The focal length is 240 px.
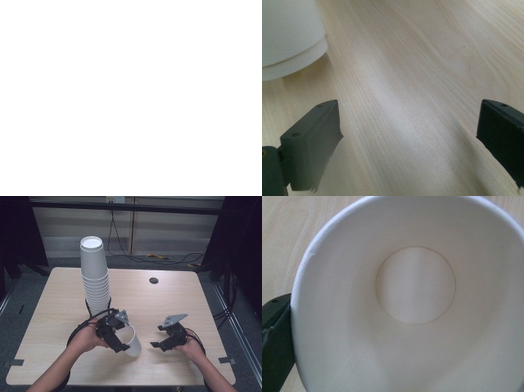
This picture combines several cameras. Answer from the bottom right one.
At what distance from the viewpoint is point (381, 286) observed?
5.59 inches

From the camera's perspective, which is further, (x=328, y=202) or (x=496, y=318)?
(x=328, y=202)

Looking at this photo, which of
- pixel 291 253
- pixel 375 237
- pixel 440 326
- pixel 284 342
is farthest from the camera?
pixel 291 253

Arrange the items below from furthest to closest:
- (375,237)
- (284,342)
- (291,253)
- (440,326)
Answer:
(291,253), (440,326), (375,237), (284,342)

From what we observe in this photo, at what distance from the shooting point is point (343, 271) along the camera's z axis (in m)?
0.10

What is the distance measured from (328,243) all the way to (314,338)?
3.6cm

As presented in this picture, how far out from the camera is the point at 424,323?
0.475ft

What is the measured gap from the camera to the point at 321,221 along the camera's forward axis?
216 millimetres

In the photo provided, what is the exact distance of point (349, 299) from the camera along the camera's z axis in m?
0.11

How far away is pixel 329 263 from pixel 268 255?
0.488ft

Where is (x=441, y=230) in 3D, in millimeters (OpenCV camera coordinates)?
(20, -27, 100)

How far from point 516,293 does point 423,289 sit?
0.208 feet

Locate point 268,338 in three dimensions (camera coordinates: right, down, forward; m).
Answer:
(-0.036, 0.013, 0.066)

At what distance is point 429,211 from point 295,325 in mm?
63

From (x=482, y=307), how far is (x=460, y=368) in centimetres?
2.7

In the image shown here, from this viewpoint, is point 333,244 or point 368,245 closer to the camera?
point 333,244

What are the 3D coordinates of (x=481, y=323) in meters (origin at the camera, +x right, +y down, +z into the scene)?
(0.037, 0.012, 0.101)

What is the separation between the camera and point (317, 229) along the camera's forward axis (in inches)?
8.41

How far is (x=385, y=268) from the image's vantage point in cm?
13.8

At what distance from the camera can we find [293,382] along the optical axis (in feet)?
0.60

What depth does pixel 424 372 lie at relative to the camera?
10.4 centimetres
